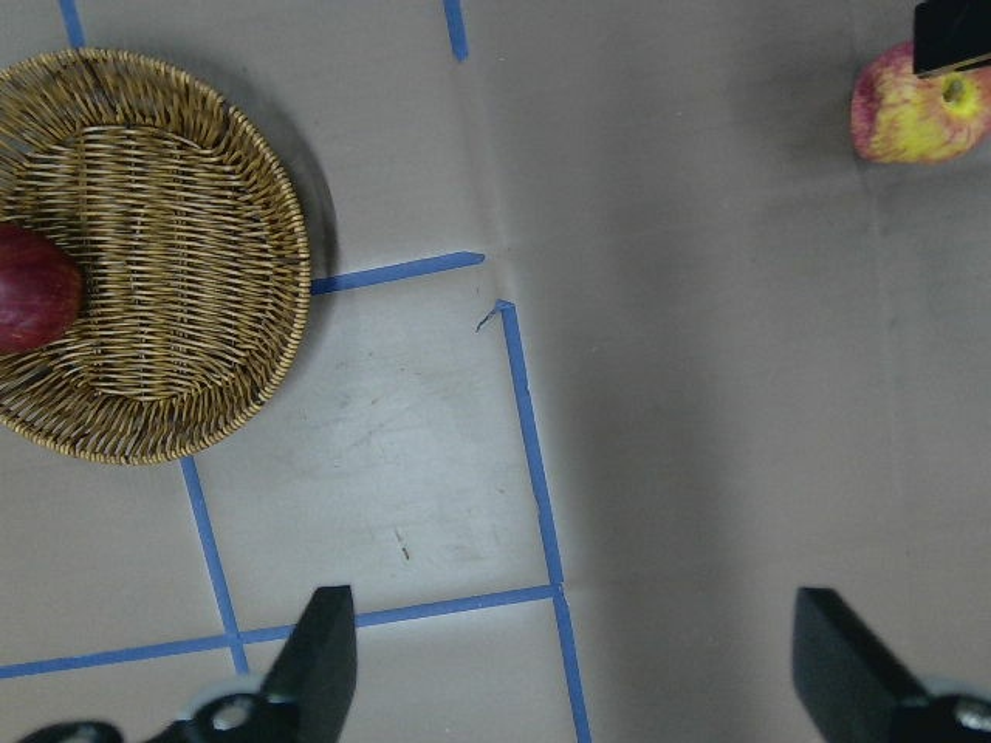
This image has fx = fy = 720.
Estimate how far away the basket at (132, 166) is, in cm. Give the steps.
Actual size: about 24.4 cm
Opposite edges: (154, 61), (154, 462)
Size in pixels = 462 - 61 = 401 px
Depth = focal length * actual size / size in pixels = 720 * 24.4 / 401 = 43.8 cm
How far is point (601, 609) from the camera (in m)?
0.495
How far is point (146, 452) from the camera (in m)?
0.459
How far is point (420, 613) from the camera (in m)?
0.499
